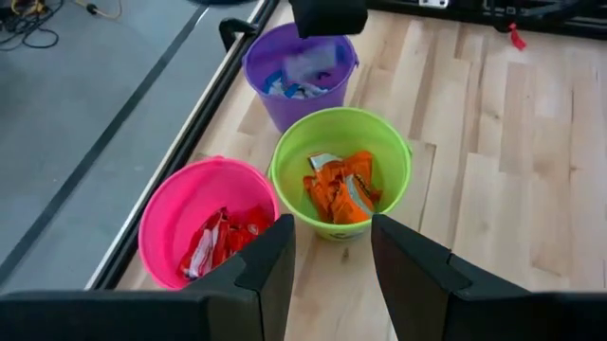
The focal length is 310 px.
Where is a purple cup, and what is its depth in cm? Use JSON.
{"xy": [279, 44], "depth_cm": 45.4}
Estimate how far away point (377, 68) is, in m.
0.534
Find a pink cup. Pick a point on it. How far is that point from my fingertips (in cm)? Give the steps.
Where the fingertips would meet: pixel (334, 227), depth ~ 11.0 cm
Pink cup: pixel (218, 183), depth ~ 37.4 cm
Forward = object depth - fingertip depth = 37.4 - 11.0 = 26.4 cm
Right of the fingertips ~ -11.6 cm
Down from the fingertips ~ -0.7 cm
Straight-line distance = sqrt(forward**2 + right**2 + down**2) = sqrt(26.4**2 + (-11.6)**2 + (-0.7)**2) = 28.8 cm
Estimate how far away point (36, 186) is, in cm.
152.8
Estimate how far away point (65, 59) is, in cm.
195.8
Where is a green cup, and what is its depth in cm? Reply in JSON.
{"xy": [340, 131], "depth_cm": 38.7}
